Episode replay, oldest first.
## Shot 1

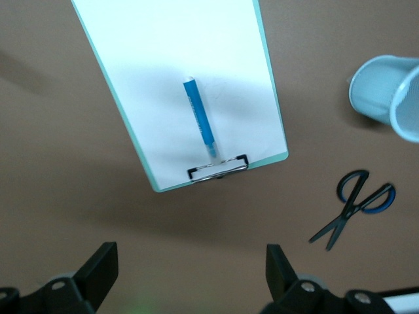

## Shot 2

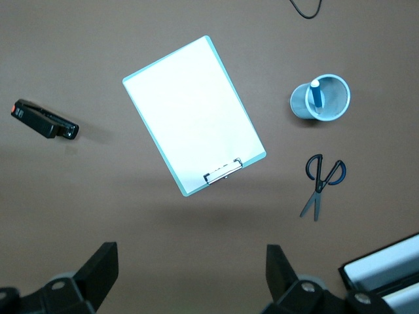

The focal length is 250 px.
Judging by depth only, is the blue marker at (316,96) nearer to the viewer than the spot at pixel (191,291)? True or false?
true

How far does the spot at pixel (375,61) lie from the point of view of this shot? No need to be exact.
23 inches

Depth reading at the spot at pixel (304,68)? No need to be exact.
23 inches

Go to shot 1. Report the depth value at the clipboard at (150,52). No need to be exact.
13 inches

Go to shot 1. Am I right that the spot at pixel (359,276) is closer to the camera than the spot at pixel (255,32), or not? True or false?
false

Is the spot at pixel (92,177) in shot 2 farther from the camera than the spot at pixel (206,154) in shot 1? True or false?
true

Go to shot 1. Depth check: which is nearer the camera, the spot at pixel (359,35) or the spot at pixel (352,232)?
the spot at pixel (359,35)

